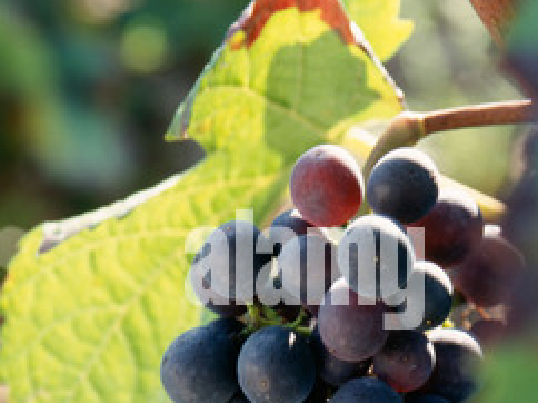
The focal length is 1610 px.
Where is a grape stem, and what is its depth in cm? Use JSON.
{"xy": [452, 121], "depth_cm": 31.1}
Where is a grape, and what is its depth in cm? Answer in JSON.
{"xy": [203, 366], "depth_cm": 29.4}
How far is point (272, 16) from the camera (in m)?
0.33
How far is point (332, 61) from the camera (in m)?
0.34
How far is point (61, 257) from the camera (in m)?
0.35
